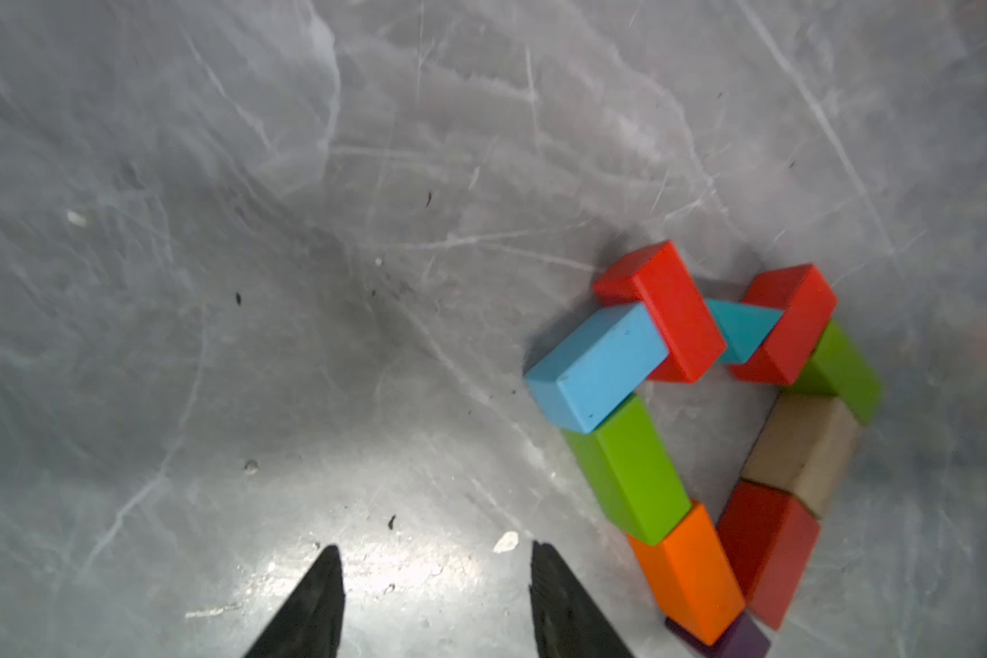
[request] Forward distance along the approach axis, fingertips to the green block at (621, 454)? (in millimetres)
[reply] 70 millimetres
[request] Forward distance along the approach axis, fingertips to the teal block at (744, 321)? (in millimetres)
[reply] 116 millimetres
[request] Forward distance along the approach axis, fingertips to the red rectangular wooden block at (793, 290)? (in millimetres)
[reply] 136 millimetres
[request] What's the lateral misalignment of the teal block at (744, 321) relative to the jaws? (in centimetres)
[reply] 14.9 centimetres right
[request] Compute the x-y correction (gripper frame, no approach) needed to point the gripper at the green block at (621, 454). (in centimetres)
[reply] 7.6 centimetres right; 3.0 centimetres down
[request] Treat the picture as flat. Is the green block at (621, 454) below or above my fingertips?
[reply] above
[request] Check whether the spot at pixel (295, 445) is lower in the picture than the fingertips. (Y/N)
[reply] N
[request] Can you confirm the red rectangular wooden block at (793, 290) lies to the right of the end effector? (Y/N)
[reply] Y
